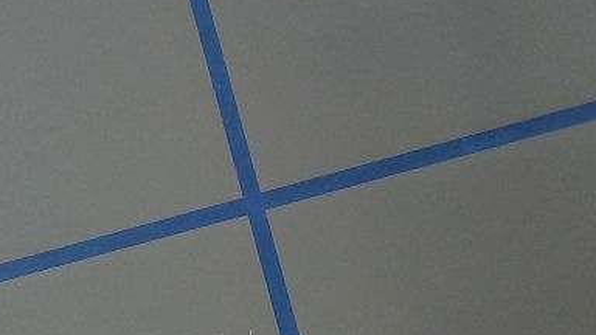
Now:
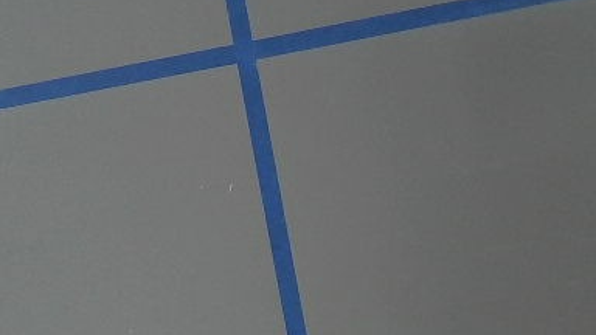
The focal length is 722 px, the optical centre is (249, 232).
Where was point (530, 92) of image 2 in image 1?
[529, 220]
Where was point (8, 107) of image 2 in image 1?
[36, 272]
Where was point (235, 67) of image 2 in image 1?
[246, 218]
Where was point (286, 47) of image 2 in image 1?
[293, 196]
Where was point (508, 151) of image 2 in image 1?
[515, 278]
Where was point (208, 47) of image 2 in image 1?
[219, 201]
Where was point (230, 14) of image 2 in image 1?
[238, 170]
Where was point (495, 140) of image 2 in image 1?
[502, 269]
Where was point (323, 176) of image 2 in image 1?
[339, 315]
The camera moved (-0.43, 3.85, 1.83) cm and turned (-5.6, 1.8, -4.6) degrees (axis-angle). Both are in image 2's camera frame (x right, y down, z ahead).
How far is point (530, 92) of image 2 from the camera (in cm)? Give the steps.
In image 1: (529, 220)
Lens distortion: small
Without the rotation = (529, 220) rotated by (5.6, -1.8, 4.6) degrees = (507, 171)
Parallax in y = 171 - 92 = 79 px
Pixels from centre = 171 - 232 = -61 px
Depth = (focal length × move down - pixels from centre × move ahead) / parallax = (722 × 3.85 - (-61) × 1.83) / 79 = (2779.7 - (-111.63)) / 79 = 2891.33 / 79 = 36.6 cm
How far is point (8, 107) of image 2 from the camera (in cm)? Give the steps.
In image 1: (36, 272)
Lens distortion: small
Without the rotation = (36, 272) rotated by (5.6, -1.8, 4.6) degrees = (11, 183)
Parallax in y = 183 - 107 = 76 px
Pixels from centre = 183 - 232 = -49 px
Depth = (focal length × move down - pixels from centre × move ahead) / parallax = (722 × 3.85 - (-49) × 1.83) / 76 = (2779.7 - (-89.67)) / 76 = 2869.37 / 76 = 37.8 cm
